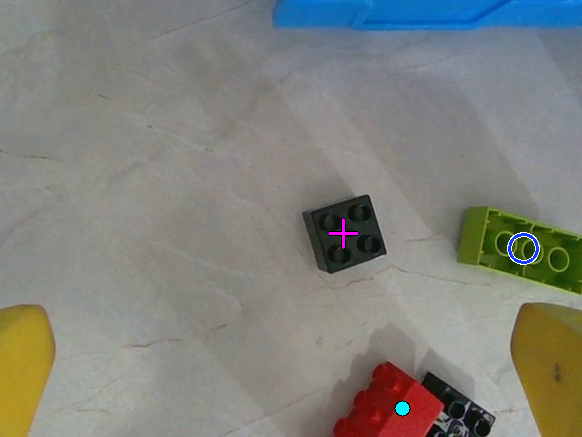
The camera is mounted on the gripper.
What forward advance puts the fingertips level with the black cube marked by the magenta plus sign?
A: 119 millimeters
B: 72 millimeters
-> A
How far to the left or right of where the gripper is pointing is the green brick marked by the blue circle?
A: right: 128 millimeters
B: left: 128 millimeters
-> A
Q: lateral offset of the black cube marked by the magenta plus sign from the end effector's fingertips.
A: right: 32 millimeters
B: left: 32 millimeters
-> A
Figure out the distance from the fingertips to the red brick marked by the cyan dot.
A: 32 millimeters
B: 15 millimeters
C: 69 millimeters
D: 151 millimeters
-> D
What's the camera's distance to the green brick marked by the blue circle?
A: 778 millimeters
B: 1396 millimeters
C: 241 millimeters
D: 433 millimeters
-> C
